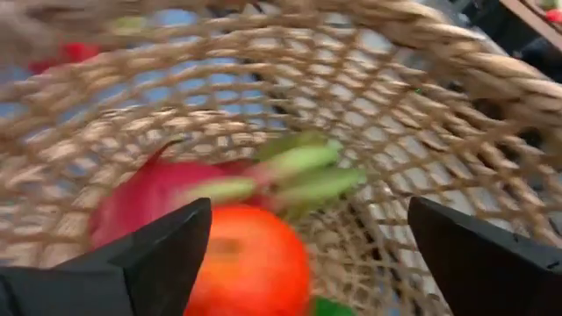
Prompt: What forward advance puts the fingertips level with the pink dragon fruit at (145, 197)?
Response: 65 millimeters ahead.

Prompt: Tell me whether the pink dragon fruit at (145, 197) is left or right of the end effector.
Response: Left, that's it.

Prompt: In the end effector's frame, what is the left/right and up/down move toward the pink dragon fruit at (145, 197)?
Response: Go 98 millimeters left and 31 millimeters down.

